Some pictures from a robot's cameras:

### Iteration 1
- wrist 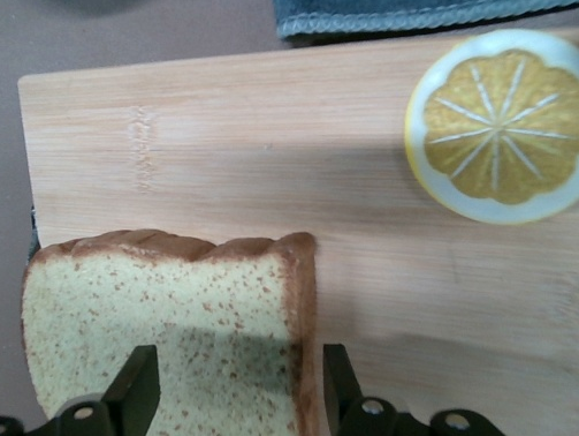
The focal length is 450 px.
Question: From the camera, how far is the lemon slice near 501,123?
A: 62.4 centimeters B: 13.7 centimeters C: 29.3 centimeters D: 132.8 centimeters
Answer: B

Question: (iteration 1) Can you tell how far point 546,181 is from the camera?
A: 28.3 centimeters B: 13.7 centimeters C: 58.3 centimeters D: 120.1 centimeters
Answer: B


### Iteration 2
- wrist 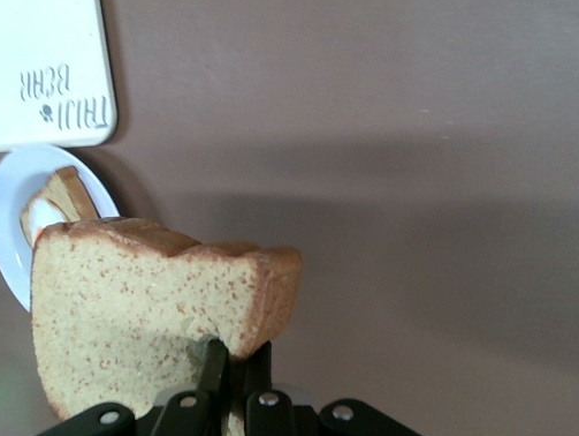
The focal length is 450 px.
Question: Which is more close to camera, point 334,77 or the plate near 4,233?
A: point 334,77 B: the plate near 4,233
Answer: A

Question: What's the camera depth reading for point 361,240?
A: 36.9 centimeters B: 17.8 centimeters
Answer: A


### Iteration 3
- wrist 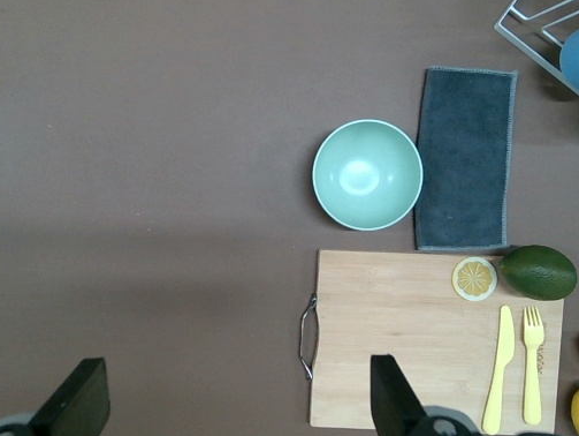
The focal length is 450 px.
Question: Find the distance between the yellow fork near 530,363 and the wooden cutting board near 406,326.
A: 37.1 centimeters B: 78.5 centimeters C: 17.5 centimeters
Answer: C

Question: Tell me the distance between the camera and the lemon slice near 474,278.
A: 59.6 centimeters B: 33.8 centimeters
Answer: A

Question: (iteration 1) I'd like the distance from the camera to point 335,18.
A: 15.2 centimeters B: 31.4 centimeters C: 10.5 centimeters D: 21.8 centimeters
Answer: A

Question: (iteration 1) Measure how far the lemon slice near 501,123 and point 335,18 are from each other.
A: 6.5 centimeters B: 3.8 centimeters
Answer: A

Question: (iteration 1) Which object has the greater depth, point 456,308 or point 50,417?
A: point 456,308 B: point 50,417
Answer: B

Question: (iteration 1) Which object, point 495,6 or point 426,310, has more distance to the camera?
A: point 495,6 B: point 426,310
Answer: B

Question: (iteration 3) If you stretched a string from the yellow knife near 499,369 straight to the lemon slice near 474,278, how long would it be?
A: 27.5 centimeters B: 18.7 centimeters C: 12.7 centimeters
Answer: C

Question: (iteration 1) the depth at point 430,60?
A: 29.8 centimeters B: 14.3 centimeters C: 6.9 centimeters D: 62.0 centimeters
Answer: B

